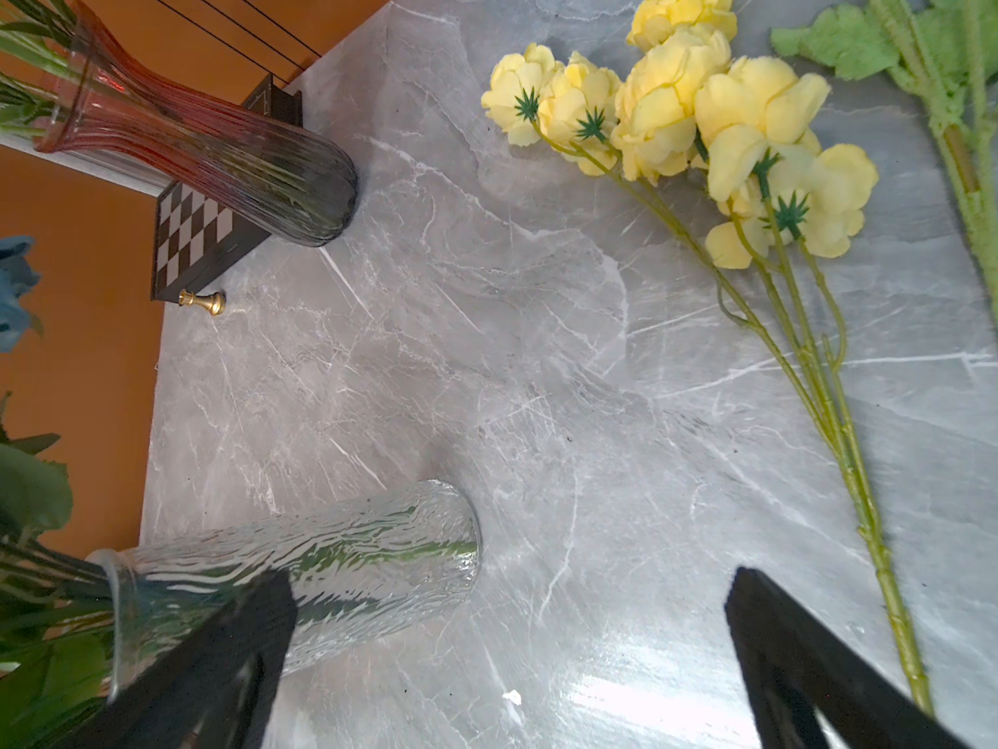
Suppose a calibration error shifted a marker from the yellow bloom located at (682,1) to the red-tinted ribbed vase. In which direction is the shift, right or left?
left
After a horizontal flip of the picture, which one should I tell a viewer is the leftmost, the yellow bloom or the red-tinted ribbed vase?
the yellow bloom
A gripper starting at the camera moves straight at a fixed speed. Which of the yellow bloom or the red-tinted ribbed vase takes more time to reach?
the red-tinted ribbed vase
